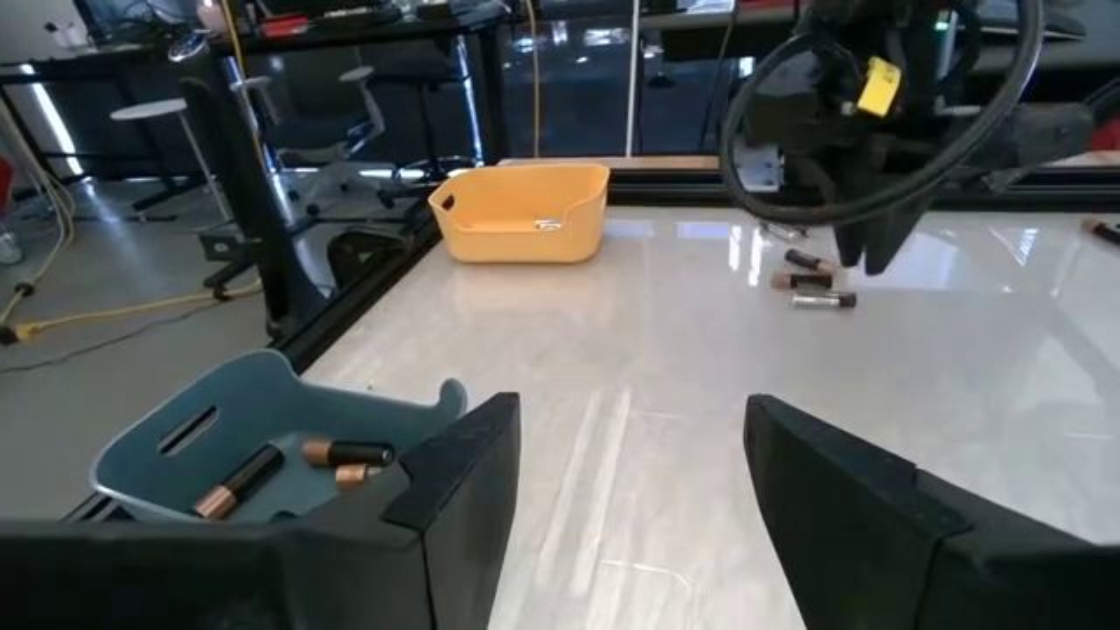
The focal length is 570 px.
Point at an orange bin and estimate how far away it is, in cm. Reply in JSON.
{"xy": [522, 209], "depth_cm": 55.4}
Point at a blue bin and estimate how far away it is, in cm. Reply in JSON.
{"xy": [167, 436], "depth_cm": 27.6}
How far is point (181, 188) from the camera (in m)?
3.384
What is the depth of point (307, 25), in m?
1.762
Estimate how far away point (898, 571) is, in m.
0.061
